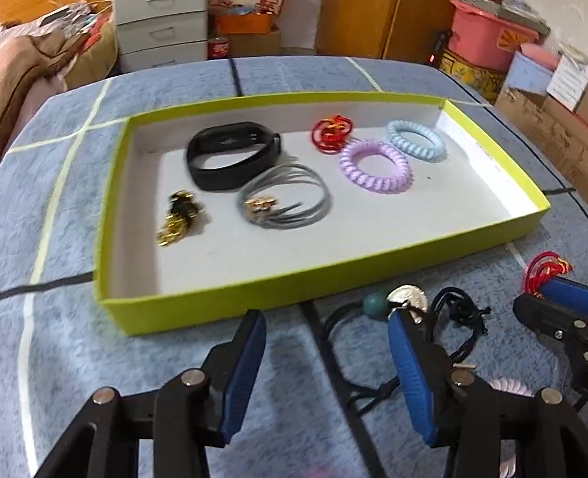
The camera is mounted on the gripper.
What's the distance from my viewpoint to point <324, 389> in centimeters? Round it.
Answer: 12
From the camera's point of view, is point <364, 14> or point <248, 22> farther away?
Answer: point <248, 22>
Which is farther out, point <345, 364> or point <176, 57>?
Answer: point <176, 57>
